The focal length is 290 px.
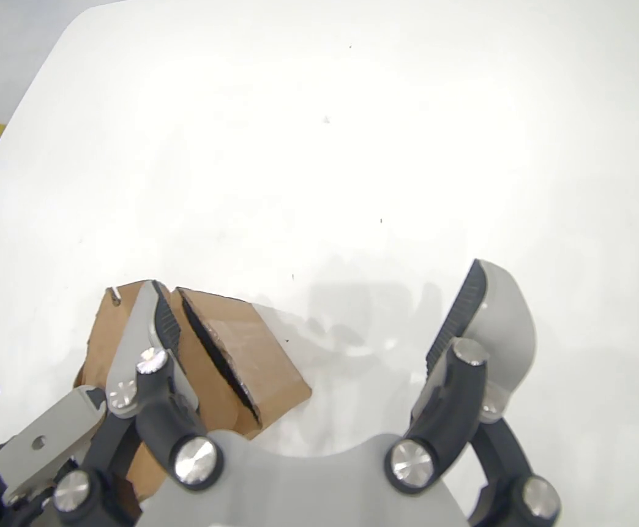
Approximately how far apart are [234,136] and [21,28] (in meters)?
3.44

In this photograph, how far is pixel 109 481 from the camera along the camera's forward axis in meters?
0.06

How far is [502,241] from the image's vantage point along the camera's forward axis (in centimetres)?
19.6

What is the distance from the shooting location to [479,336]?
0.09 m

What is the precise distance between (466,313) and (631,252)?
16.9 centimetres

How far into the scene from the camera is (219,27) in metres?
0.32

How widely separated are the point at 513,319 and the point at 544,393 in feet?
0.42

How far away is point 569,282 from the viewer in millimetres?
182

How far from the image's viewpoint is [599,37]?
0.21m

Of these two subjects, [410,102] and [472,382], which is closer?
[472,382]

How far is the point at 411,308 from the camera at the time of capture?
0.652 ft

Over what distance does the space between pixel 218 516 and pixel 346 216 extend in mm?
199

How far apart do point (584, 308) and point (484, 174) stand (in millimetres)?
102

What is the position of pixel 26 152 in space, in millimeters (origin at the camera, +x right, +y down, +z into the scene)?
(-401, -154, 359)

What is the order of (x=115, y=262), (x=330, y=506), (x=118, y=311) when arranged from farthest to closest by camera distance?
(x=115, y=262)
(x=118, y=311)
(x=330, y=506)

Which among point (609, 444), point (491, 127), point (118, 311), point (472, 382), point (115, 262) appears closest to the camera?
point (472, 382)

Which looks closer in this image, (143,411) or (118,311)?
(143,411)

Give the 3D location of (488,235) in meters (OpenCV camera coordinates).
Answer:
(0.112, -0.019, 0.199)

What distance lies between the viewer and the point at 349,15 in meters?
0.28

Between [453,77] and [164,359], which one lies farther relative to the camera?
[453,77]

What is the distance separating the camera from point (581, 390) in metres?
0.17

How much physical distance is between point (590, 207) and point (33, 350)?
484 mm

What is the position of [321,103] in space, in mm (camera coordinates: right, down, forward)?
(4, -141, 258)
